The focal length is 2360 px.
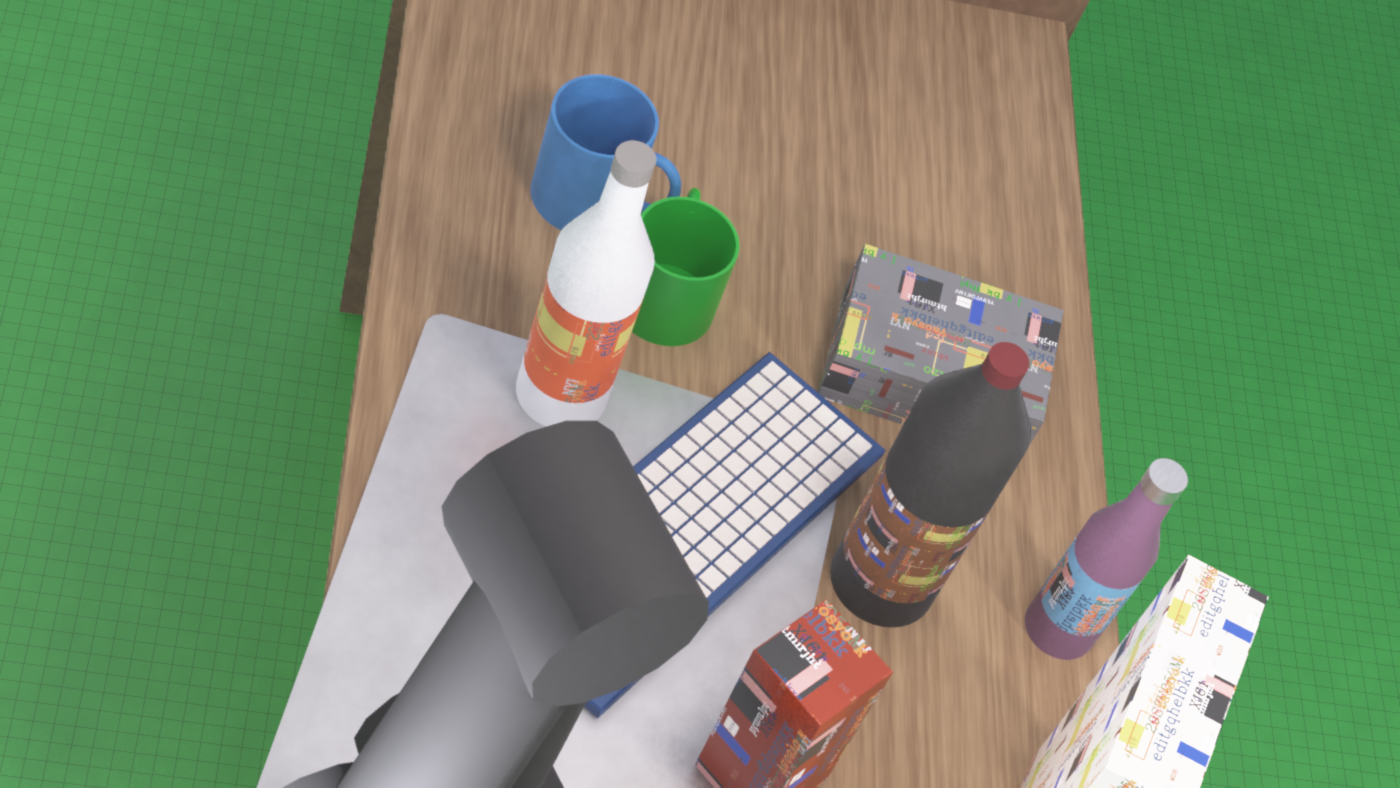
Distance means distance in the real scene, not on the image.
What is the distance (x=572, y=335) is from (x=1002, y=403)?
346mm

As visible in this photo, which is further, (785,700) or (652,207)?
(652,207)

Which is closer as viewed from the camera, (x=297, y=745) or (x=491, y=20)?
(x=297, y=745)

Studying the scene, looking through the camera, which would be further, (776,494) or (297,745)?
(776,494)

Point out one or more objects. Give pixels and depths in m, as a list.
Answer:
- mug [598, 129]: 2.054 m
- box [928, 335]: 1.975 m

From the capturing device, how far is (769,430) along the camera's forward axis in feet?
6.372

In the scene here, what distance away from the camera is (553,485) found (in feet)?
4.139

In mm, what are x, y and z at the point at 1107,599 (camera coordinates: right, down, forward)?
(314, 158, 1822)

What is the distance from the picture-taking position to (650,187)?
208.4 cm

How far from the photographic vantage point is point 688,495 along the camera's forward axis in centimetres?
188.4

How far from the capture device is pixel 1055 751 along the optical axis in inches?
68.44

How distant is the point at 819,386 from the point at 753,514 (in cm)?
16.3

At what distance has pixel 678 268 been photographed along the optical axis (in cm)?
203.4

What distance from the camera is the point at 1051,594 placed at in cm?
186.1

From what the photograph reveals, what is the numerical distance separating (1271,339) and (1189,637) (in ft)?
5.145

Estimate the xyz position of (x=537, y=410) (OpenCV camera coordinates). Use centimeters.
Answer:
(-13.1, 1.3, 190.1)

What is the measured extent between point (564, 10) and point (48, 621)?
2.773 feet

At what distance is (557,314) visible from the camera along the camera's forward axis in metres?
1.804
